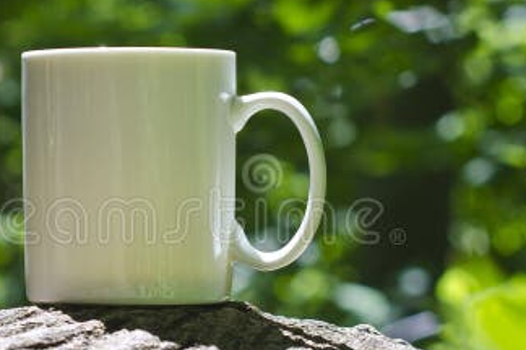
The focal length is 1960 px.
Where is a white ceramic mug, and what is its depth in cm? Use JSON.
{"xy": [142, 174], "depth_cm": 74.2}
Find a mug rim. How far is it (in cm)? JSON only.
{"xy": [124, 51], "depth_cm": 74.1}
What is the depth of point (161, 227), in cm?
74.9
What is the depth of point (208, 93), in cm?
75.2
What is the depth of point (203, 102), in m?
0.75
